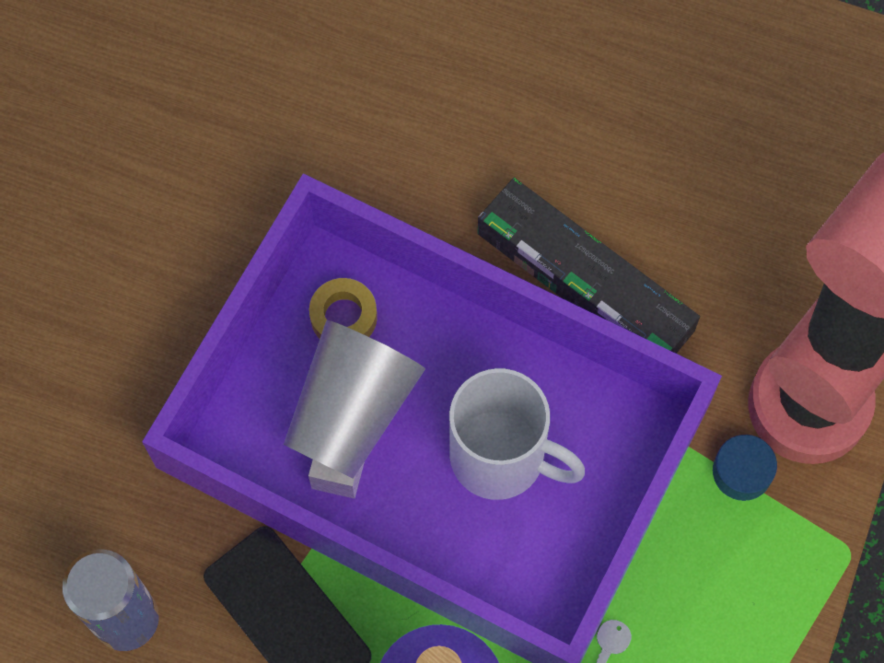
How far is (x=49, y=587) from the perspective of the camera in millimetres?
1535

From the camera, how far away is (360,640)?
1.511 m

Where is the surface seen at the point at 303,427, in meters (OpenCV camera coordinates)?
(-0.107, 0.074, 1.471)

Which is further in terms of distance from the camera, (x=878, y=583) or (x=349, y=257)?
(x=878, y=583)

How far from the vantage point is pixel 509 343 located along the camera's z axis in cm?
160.0

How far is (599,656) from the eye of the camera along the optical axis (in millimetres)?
1511

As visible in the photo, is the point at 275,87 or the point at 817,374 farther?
the point at 275,87

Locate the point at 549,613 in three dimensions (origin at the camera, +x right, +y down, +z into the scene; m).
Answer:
(0.086, 0.225, 1.523)

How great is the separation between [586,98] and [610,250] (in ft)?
0.546

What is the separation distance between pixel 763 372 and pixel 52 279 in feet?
1.981

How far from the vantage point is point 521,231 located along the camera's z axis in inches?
62.83

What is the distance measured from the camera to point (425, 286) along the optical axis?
1.618 metres

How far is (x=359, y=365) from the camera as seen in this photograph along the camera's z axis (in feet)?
4.794

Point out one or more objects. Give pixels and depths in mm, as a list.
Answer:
- can (110,599): 1396 mm
- cup (349,398): 1462 mm

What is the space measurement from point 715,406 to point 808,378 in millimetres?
172

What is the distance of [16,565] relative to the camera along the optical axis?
5.057ft

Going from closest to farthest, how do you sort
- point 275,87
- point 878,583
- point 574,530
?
1. point 574,530
2. point 275,87
3. point 878,583

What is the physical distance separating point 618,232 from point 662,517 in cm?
25.2
